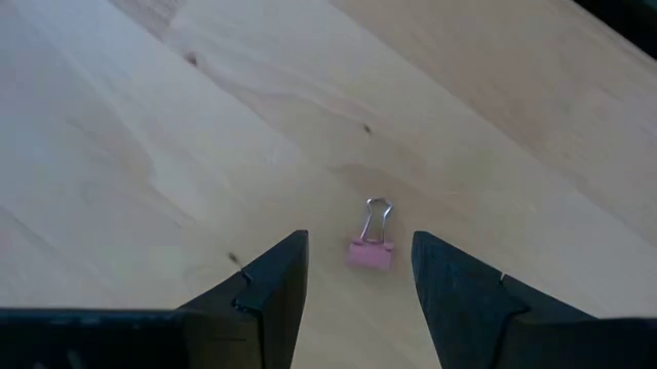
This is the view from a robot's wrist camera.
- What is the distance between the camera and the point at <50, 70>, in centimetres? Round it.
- Close to 13 centimetres.
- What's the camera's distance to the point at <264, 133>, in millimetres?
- 125 millimetres, roughly.
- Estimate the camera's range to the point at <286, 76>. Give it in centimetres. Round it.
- 12 centimetres, roughly.
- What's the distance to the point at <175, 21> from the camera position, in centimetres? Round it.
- About 13 centimetres.
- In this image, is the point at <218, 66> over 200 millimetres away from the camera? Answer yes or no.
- No
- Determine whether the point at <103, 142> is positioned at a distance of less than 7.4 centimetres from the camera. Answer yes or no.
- No
